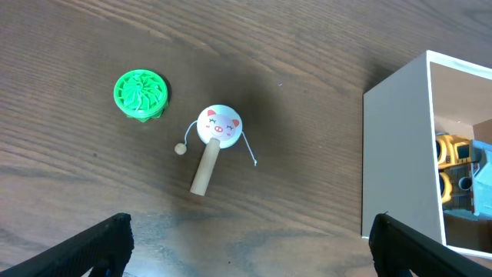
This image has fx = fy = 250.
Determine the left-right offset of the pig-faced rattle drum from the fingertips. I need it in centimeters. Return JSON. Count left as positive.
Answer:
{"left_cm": 3.1}
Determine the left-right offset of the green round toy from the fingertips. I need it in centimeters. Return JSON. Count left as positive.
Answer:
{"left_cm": 10.8}
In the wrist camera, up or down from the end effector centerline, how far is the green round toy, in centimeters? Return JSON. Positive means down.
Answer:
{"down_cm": -0.8}
